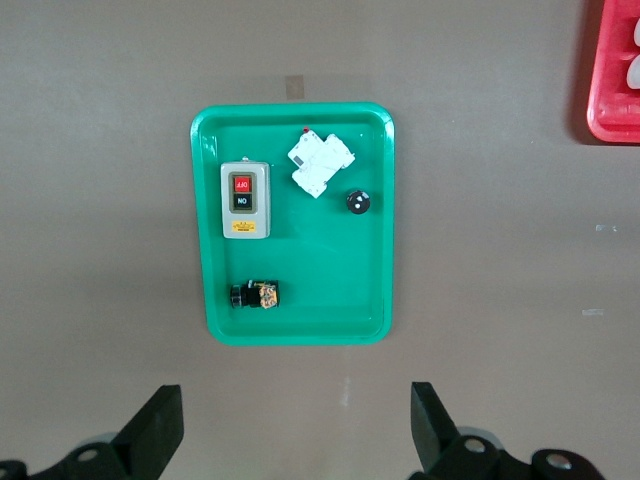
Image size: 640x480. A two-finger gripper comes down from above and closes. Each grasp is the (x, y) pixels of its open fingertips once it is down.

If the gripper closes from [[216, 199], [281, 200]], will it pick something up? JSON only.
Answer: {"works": true}

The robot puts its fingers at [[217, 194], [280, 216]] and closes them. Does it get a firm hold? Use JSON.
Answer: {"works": true}

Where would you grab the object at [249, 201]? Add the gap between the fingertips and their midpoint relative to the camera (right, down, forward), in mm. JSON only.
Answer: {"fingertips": [[220, 198], [277, 198]], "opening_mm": 78, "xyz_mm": [-100, -61, 521]}

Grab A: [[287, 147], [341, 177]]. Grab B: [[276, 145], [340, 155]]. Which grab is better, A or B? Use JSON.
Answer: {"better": "A", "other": "finger_hits_object"}

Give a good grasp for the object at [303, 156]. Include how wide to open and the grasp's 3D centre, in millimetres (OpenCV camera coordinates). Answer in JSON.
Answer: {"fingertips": [[295, 133], [336, 181]], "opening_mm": 83, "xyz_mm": [-9, -116, 522]}

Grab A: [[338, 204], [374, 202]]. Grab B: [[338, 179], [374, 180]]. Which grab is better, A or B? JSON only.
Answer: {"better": "A", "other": "slips"}

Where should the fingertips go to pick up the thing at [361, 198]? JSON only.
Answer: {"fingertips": [[340, 209], [373, 189]]}

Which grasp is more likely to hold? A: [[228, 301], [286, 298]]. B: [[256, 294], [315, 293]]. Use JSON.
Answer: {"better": "A", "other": "finger_hits_object"}

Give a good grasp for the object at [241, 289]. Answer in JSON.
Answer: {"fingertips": [[227, 287], [284, 293]]}

